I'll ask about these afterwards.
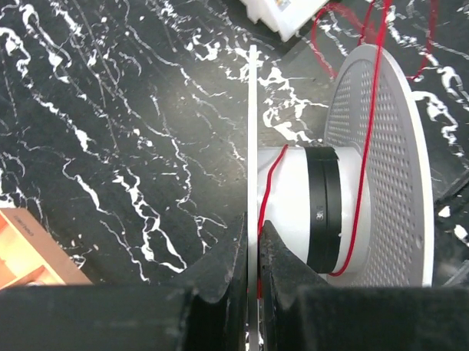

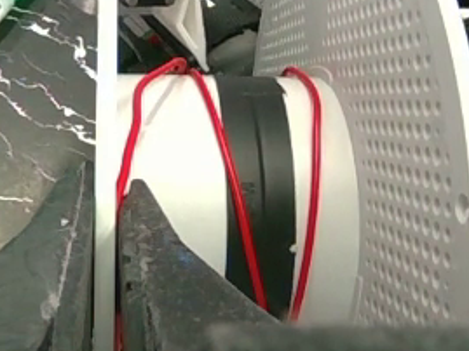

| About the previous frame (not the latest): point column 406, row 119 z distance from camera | 13 centimetres |
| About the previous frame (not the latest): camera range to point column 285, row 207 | 17 centimetres |
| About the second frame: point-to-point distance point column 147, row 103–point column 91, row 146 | 41 centimetres |
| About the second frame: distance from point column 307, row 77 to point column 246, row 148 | 3 centimetres |
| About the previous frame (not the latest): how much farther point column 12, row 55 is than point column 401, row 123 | 31 centimetres |
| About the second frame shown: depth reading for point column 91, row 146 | 58 centimetres |
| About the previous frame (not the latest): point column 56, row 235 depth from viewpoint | 41 centimetres |
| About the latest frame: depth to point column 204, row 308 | 8 centimetres |
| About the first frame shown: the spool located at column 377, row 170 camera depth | 16 centimetres |
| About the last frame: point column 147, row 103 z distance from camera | 17 centimetres |
